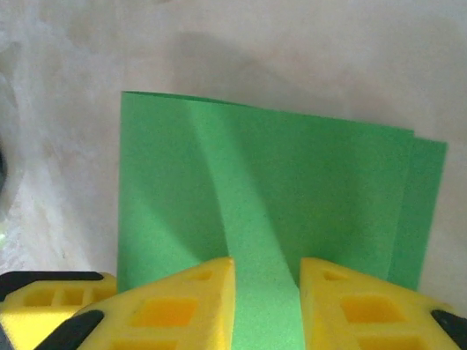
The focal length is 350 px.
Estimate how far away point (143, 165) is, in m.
0.096
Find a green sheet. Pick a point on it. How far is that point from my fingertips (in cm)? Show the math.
Where the fingertips would meet: pixel (268, 275), depth ≈ 9.3 cm
Green sheet: pixel (264, 188), depth ≈ 9.0 cm
Forward = object depth - fingertip depth = 9.0 - 9.3 = -0.3 cm
Right of the fingertips ≈ -0.1 cm
Down from the fingertips ≈ -2.4 cm
Straight-line distance = √(forward² + right² + down²) = √((-0.3)² + (-0.1)² + (-2.4)²) = 2.4 cm
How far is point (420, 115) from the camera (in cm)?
7.6
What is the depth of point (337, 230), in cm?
8.7
